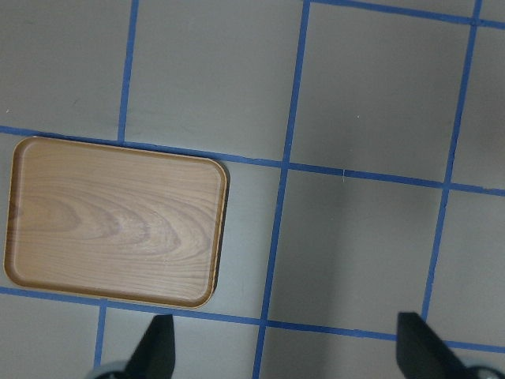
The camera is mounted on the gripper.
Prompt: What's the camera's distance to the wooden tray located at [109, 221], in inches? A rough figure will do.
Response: 21 in from the camera.

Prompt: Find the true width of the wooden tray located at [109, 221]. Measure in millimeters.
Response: About 222 mm.

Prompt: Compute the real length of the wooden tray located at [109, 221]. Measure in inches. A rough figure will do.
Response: I'd put the wooden tray located at [109, 221] at 12 in.

